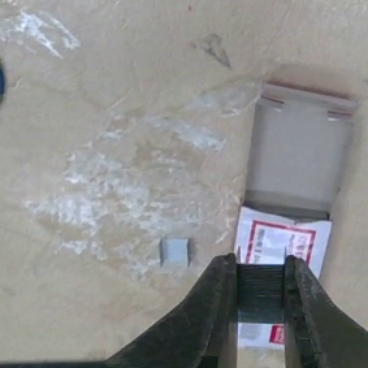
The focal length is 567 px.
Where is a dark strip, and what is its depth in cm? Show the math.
Location: (261, 295)
Edge pixels: (260, 264), (260, 324)
Apparent span = 324 − 264 = 60 px
Physical span ≈ 1.5 cm
Depth = focal length × physical span ÷ apparent span = 567 × 1.5 ÷ 60 = 14.2 cm
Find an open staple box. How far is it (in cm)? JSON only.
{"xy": [299, 155], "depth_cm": 23.5}
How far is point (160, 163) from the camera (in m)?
0.238
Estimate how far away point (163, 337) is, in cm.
9.1
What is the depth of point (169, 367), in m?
0.078
